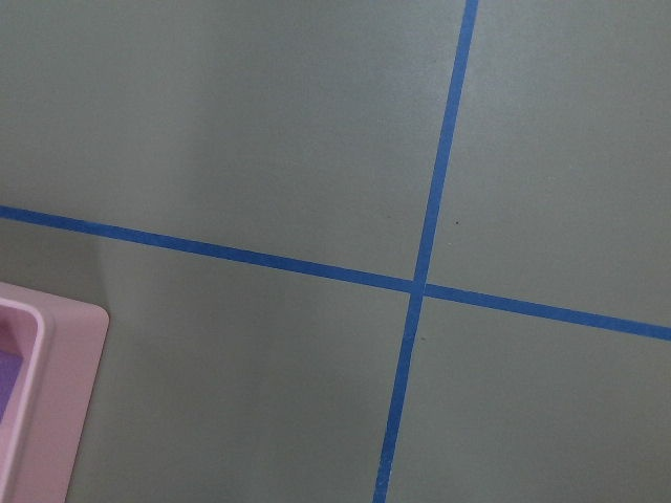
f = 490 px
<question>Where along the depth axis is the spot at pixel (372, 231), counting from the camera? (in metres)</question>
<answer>0.390</answer>
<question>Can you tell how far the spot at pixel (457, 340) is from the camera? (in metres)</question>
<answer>0.383</answer>
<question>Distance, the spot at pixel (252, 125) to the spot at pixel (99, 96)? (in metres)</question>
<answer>0.131</answer>
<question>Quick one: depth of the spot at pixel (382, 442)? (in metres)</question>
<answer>0.381</answer>
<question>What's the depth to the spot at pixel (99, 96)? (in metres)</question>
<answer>0.403</answer>
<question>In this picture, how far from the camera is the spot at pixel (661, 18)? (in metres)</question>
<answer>0.391</answer>
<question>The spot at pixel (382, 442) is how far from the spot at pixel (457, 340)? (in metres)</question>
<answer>0.100</answer>
